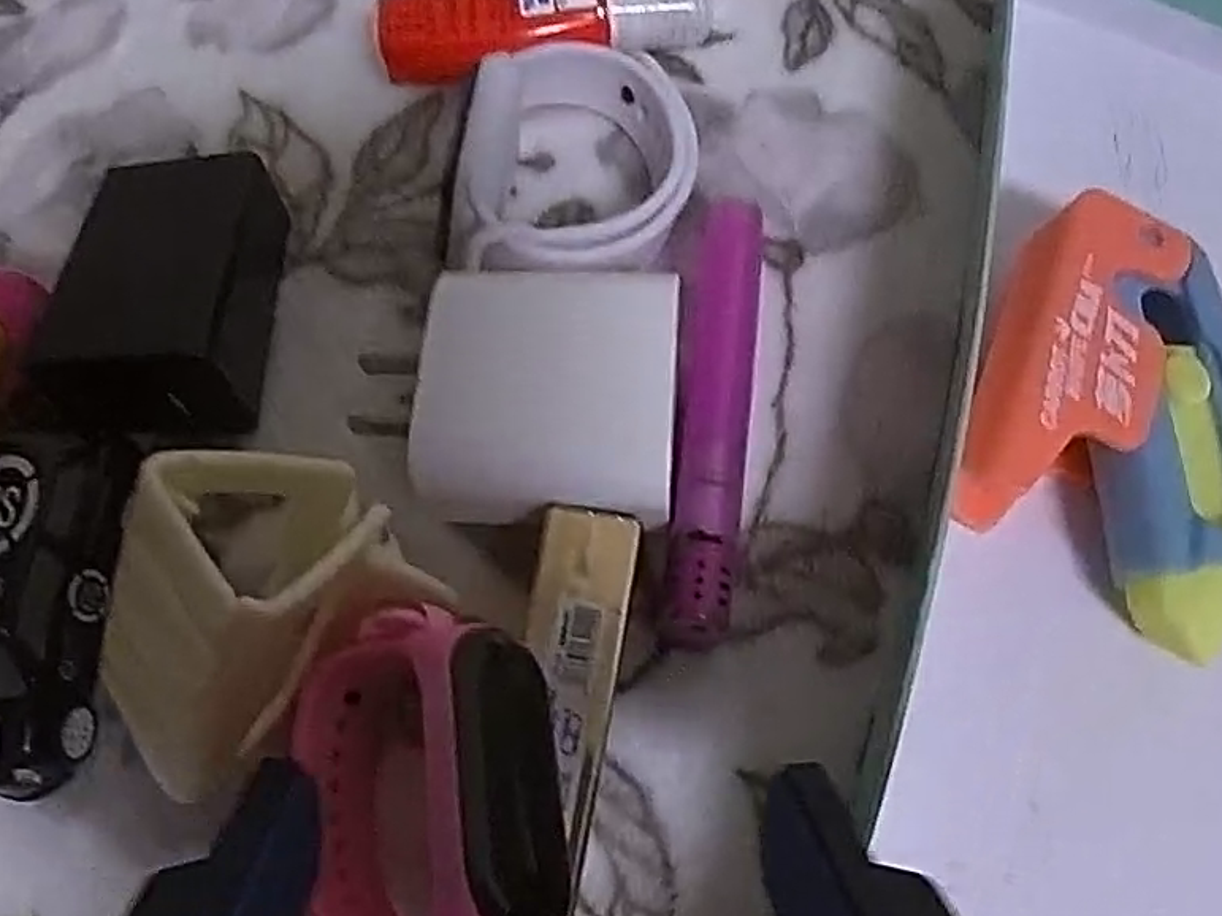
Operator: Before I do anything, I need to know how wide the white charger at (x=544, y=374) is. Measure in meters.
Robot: 0.041 m.
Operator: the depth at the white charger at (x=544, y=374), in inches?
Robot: 6.0 in.
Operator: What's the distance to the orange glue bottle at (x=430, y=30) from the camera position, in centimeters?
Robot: 19.4 cm.
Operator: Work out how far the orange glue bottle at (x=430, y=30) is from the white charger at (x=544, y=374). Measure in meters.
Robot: 0.096 m.
